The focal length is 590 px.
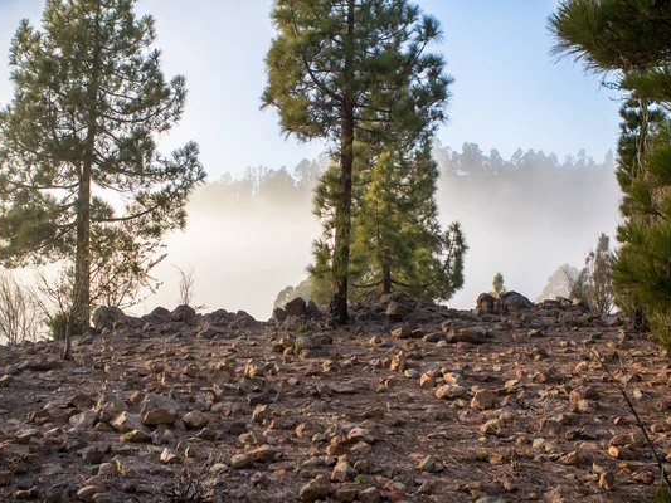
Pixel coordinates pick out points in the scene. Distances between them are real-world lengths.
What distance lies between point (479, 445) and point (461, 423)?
0.55m

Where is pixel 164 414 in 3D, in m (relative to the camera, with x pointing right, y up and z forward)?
(-1.46, -1.39, 5.00)

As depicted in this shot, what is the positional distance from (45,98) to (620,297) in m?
13.6

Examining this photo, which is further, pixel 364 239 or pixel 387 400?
pixel 364 239

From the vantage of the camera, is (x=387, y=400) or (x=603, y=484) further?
(x=387, y=400)

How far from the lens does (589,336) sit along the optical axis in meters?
9.10

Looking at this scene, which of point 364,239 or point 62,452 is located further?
point 364,239

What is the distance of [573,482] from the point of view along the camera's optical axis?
13.4ft

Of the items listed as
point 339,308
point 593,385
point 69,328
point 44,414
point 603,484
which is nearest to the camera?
point 603,484

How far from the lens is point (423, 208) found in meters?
15.5

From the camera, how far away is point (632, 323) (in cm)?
999

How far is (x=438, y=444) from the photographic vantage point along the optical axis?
188 inches

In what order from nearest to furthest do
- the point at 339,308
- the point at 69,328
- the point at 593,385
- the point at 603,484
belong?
the point at 603,484 → the point at 593,385 → the point at 69,328 → the point at 339,308

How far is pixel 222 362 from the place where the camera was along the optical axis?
7.48 m

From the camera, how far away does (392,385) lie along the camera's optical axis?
6.54 meters

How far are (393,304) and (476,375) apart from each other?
463cm

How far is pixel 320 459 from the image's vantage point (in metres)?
4.30

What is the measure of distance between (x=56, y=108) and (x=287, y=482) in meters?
13.5

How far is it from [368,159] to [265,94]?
4.48 meters

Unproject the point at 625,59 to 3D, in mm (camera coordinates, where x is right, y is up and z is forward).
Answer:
(2593, 1719, 5304)

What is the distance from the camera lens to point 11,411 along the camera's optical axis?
216 inches

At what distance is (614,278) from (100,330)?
982 cm

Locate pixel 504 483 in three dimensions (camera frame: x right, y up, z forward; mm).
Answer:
(1149, -1583, 4023)
